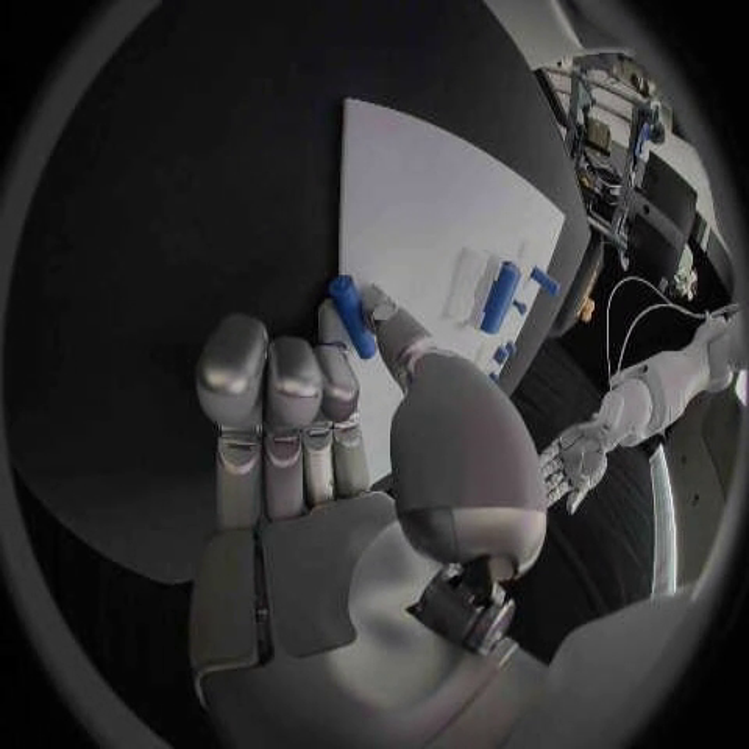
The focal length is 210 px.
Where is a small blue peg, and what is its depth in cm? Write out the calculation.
Position in the image: (350, 317)
Endpoints: (336, 278), (374, 355)
Size in the image = √((374 - 336)² + (355 - 278)²) = 86 px
Actual size ≈ 5.7 cm
Depth = focal length × actual size / size in the image = 210 × 5.7 / 86 = 13.9 cm
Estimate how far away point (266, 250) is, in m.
0.093
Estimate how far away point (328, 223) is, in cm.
10.2
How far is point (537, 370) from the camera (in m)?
1.472
